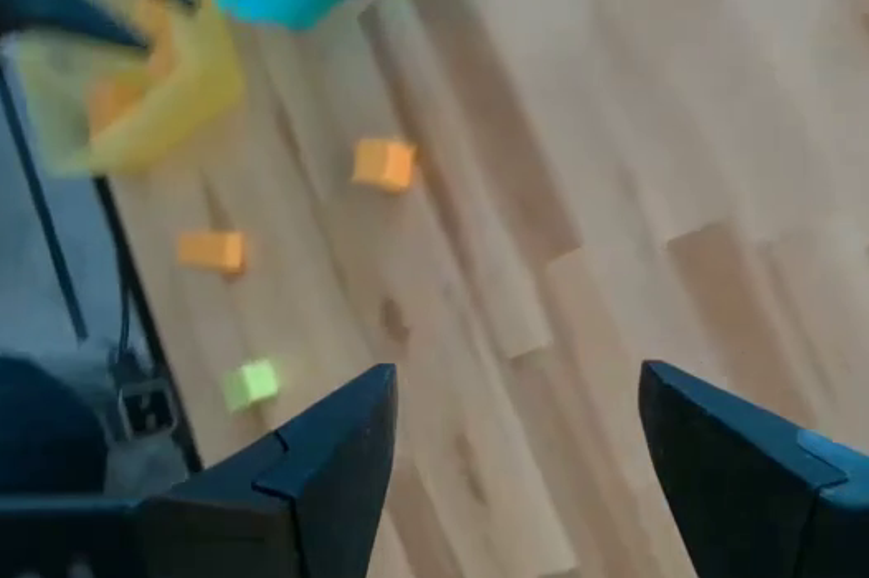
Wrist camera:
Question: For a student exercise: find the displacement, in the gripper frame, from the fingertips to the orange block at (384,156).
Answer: left: 71 mm; up: 14 mm; forward: 278 mm

